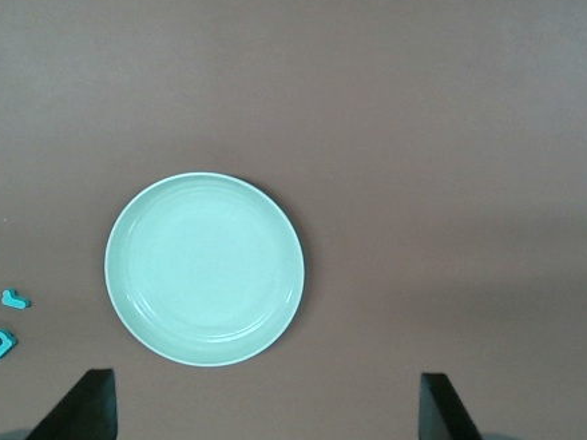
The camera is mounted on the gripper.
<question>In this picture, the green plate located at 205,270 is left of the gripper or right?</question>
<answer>left</answer>
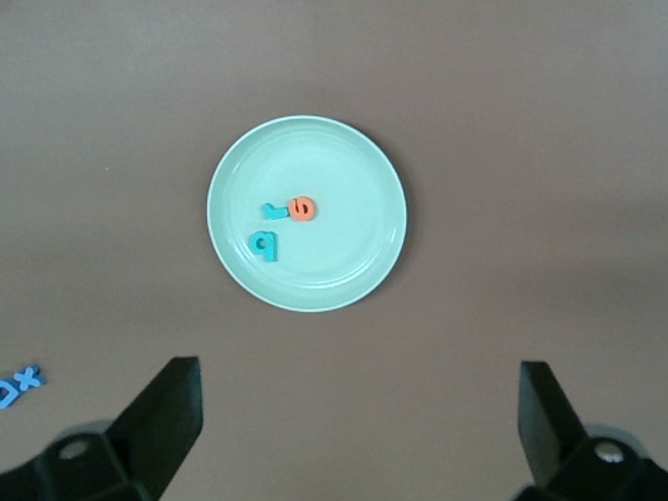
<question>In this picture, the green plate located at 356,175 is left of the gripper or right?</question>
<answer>left</answer>
